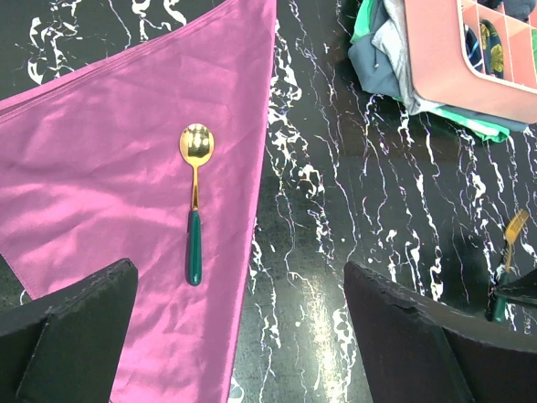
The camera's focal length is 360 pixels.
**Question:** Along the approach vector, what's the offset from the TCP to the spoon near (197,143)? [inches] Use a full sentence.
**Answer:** Projected onto the approach axis, the distance from the fingertips to the spoon near (197,143) comes to 10.1 inches.

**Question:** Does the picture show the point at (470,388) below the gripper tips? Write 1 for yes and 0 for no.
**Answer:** 1.

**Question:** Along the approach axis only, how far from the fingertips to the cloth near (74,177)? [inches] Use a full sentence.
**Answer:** To be level with the cloth near (74,177), the gripper must still advance 7.6 inches.

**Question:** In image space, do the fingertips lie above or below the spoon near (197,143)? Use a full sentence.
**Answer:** The fingertips appear below the spoon near (197,143) in the photo.

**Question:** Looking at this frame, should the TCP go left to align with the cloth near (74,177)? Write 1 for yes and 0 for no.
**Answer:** 1

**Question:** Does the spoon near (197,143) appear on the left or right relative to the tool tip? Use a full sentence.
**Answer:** For alignment with the spoon near (197,143), the direction of travel is left.

